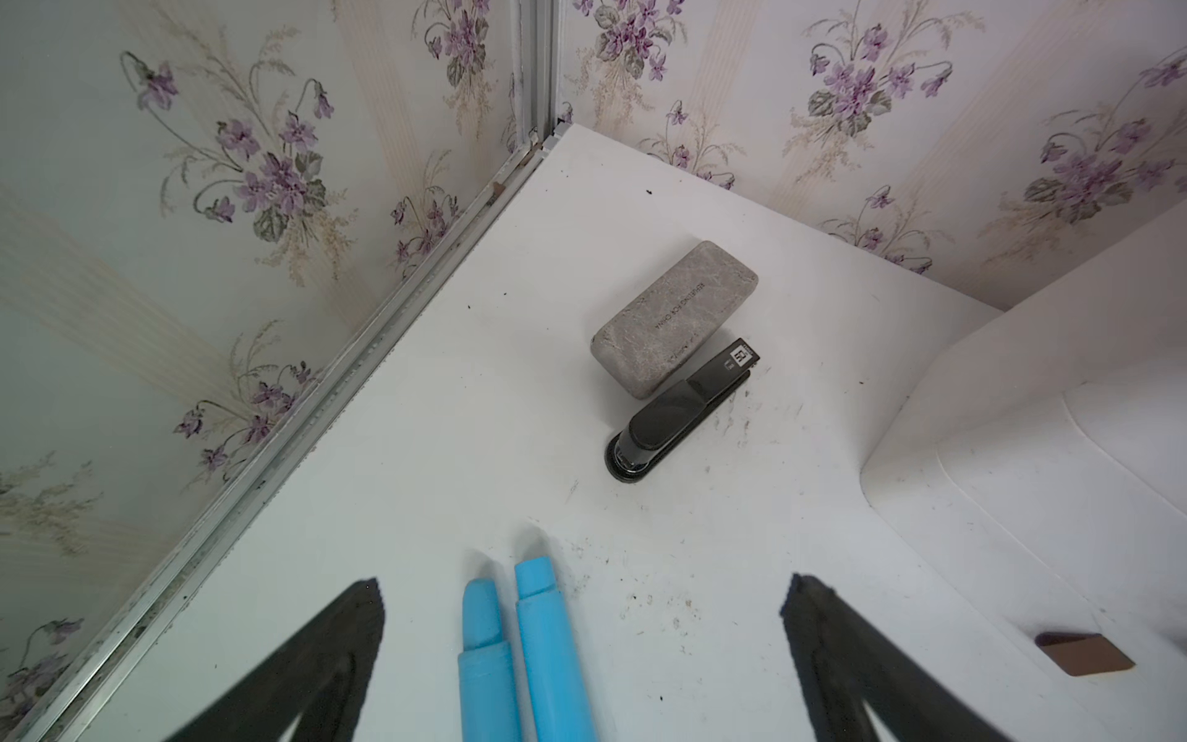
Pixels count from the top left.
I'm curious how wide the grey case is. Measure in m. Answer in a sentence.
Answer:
From the image, the width of the grey case is estimated at 0.065 metres.
